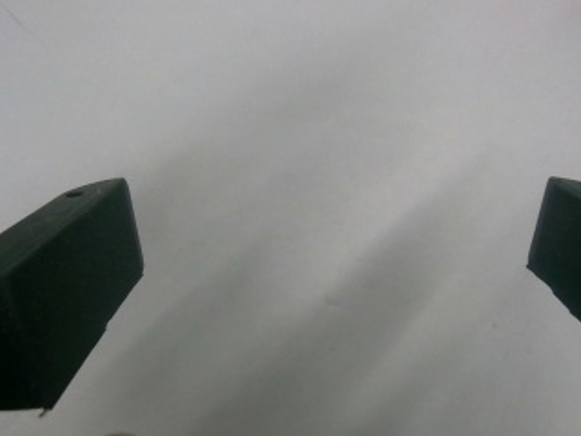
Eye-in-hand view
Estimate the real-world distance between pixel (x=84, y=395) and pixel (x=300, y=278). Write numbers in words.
Seventy-one millimetres
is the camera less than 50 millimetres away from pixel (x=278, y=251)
No
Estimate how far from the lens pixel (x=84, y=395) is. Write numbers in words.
One hundred seventeen millimetres
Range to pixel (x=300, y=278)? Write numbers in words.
One hundred twenty-five millimetres
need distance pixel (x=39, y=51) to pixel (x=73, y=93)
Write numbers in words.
Twenty-one millimetres
